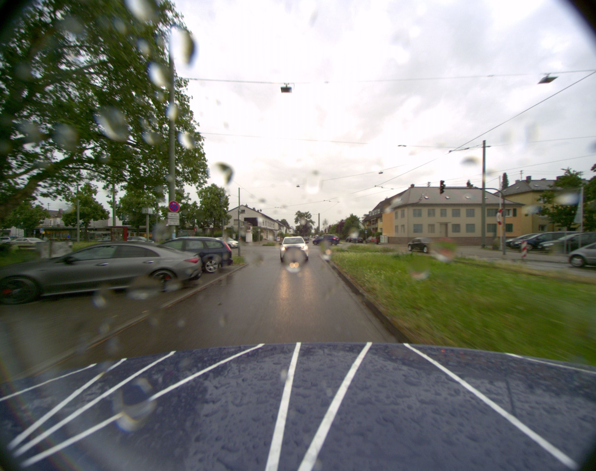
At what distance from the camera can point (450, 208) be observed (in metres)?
35.9

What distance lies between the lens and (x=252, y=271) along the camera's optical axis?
9992 millimetres

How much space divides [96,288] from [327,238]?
28959 mm

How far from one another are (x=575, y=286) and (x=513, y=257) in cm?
1177

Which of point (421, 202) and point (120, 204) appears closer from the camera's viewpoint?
point (421, 202)

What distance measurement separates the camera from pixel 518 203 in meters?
36.3

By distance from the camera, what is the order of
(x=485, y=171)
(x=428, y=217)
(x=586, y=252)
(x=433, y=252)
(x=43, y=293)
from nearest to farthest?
(x=43, y=293)
(x=586, y=252)
(x=433, y=252)
(x=485, y=171)
(x=428, y=217)

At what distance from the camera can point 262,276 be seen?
8664 mm

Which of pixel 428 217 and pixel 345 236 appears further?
pixel 345 236

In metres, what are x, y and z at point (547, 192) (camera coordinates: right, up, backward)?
(44.07, 8.09, -37.18)

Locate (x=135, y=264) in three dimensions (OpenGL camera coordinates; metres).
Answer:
(-4.42, -0.72, -5.65)

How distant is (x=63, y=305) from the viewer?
200 inches

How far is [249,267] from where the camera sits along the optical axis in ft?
37.5

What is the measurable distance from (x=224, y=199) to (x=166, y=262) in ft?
139

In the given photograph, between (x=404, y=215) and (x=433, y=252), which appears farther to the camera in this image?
(x=404, y=215)

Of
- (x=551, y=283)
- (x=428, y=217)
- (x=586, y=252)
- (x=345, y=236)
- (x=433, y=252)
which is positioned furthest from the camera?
(x=345, y=236)

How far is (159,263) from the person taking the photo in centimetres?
587

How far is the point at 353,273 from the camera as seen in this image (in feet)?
24.5

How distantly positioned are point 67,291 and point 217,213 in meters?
40.0

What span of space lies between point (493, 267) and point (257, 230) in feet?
148

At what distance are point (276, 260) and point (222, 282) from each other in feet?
21.4

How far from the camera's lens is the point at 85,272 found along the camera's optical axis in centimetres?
516

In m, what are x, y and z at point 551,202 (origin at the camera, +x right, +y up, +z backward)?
(42.49, 5.88, -35.30)
